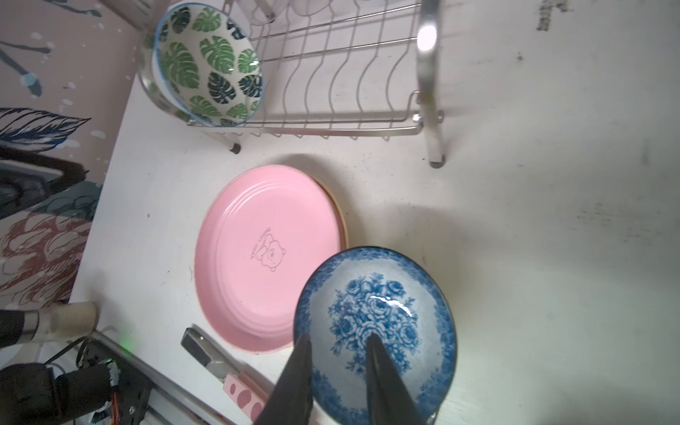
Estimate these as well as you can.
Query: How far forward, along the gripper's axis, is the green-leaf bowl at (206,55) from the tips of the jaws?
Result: 11.7 inches
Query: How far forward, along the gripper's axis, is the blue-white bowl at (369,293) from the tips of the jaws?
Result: 3.7 inches
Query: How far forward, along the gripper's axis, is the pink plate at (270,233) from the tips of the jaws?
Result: 7.7 inches
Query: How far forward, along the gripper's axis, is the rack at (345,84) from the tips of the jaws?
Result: 11.8 inches
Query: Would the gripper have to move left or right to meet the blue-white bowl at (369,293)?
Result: right
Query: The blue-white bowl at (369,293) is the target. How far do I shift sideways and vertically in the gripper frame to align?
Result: right: 1.1 inches, then down: 2.7 inches
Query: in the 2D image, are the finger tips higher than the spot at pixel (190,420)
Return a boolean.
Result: true
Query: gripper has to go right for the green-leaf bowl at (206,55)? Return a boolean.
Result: false
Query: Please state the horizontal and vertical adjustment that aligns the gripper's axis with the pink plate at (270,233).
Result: left: 3.3 inches, then down: 2.9 inches
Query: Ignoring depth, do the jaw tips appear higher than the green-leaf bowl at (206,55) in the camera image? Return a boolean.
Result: false
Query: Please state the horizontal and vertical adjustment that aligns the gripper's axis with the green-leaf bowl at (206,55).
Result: left: 6.5 inches, then up: 4.5 inches
